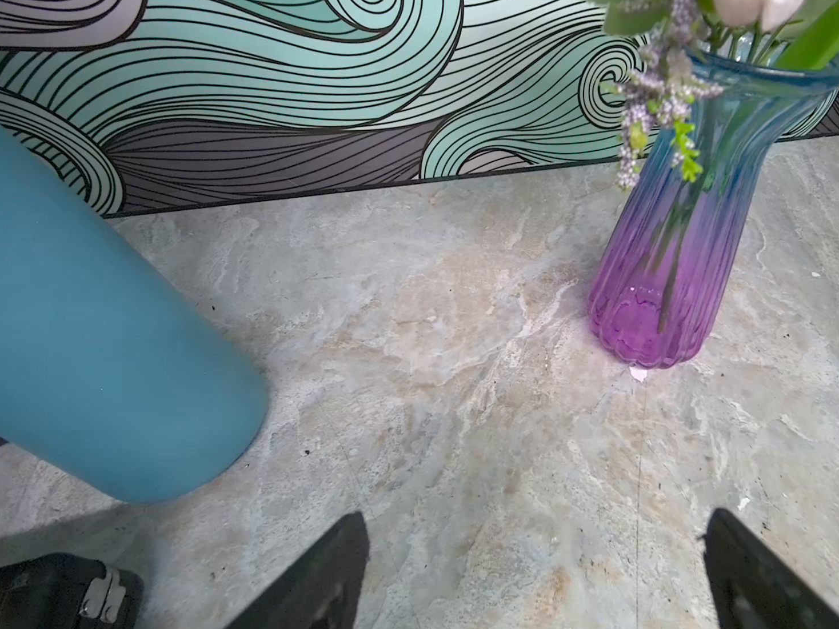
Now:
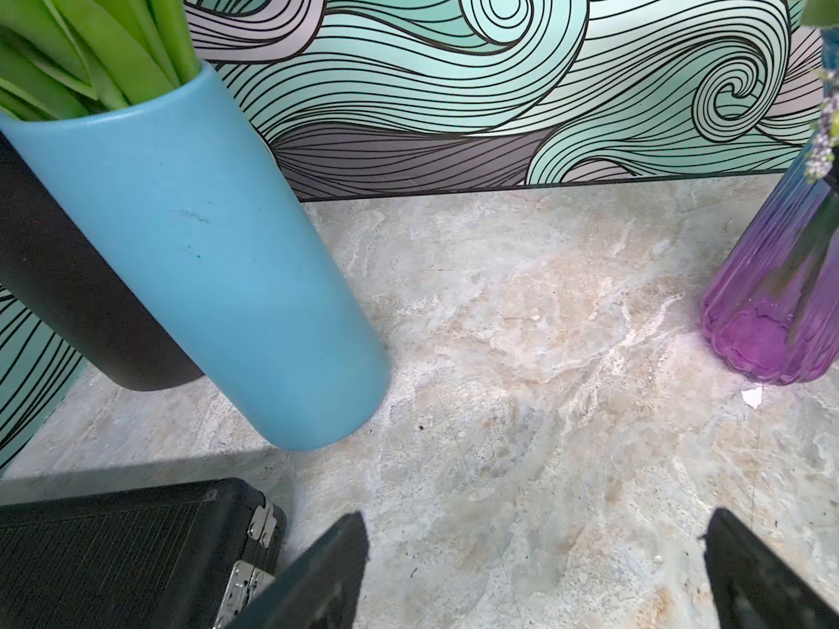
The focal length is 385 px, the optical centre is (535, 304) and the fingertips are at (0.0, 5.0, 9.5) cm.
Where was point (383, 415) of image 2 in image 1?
[263, 445]
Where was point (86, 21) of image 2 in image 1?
out of view
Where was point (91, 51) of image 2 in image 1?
out of view
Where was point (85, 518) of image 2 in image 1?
out of view
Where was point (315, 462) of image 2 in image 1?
[181, 511]
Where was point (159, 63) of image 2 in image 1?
out of view
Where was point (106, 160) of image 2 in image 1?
out of view
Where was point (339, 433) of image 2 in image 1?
[207, 474]
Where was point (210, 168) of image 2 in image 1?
out of view
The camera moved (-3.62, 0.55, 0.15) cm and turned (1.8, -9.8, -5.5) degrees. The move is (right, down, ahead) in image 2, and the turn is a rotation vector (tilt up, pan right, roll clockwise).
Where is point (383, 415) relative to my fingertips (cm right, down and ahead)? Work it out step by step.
In image 1: (263, 445)
Lens distortion: small
Without the rotation = (263, 445) rotated by (-1.8, 9.8, 5.5) degrees = (338, 423)
Disparity in x = 338 - 383 = -45 px
Pixels from centre = 338 - 535 = -197 px
Depth = (focal length × move right - pixels from centre × move ahead) / disparity = (385 × (-3.62) - (-197) × 0.15) / (-45) = (-1393.7 - (-29.55)) / (-45) = -1364.15 / (-45) = 30.3 cm
Right of the camera ≈ -11.9 cm
Down from the camera ≈ 8.1 cm
Offset = (right, down, depth) - fingertips = (-11.9, 8.1, 30.3) - (0.0, 5.0, 9.5) = (-11.9, 3.1, 20.8) cm
Between the fingers? no
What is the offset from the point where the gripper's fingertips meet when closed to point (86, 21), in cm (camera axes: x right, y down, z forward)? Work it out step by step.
In image 1: out of view, so can't triangulate
Depth ≈ 11.9 cm
Right of the camera ≈ -13.9 cm
Down from the camera ≈ -8.3 cm
Offset = (right, down, depth) - fingertips = (-13.9, -8.3, 11.9) - (0.0, 5.0, 9.5) = (-13.9, -13.3, 2.4) cm
Between the fingers? no
